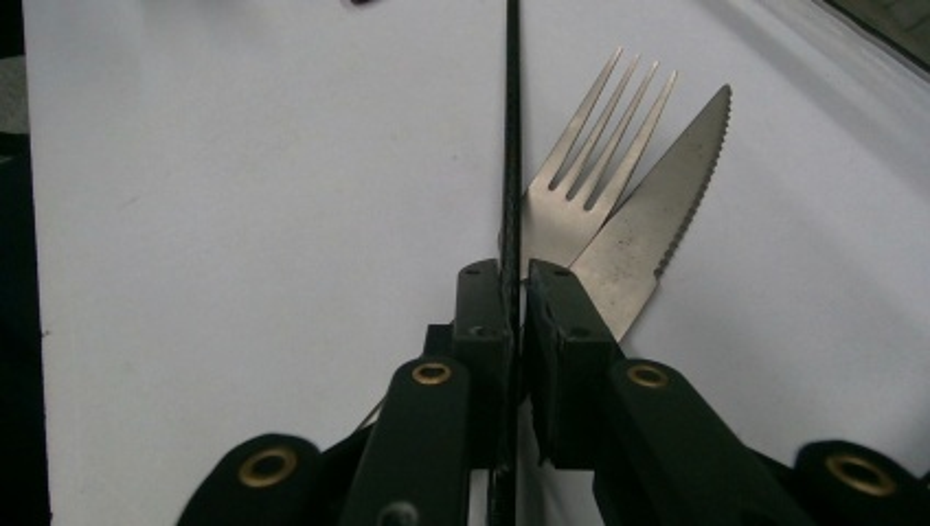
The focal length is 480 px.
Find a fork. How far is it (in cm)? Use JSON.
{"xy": [566, 213], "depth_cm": 12.9}
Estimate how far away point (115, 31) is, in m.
0.20
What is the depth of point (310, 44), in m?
0.18
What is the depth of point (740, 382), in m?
0.11
